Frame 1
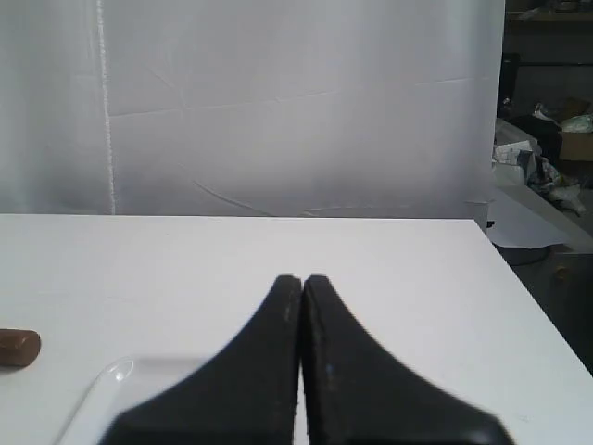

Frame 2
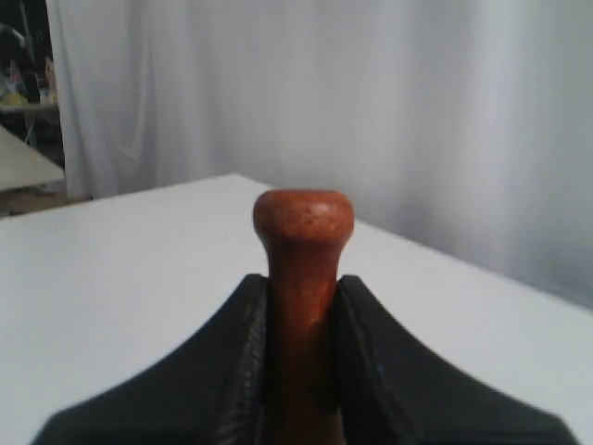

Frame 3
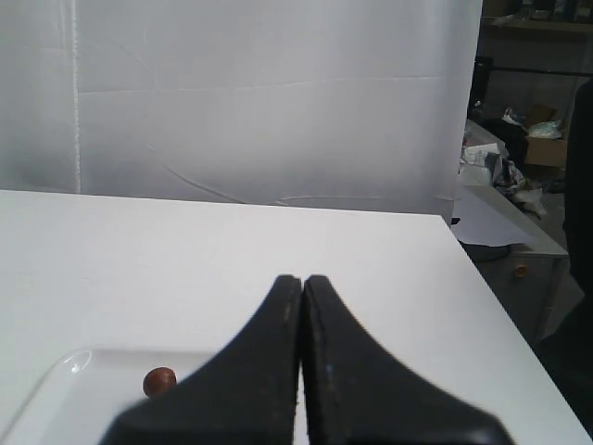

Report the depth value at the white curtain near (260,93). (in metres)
About 0.750 meters
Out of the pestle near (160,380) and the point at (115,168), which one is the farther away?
The point at (115,168)
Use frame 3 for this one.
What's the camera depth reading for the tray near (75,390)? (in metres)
About 0.360 meters
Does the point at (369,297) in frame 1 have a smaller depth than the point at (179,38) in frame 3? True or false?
True
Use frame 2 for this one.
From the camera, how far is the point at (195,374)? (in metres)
About 0.069 meters
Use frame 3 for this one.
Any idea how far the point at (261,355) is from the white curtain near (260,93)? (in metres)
About 0.707 meters
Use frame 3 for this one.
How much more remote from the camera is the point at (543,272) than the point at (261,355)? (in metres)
About 0.844 meters
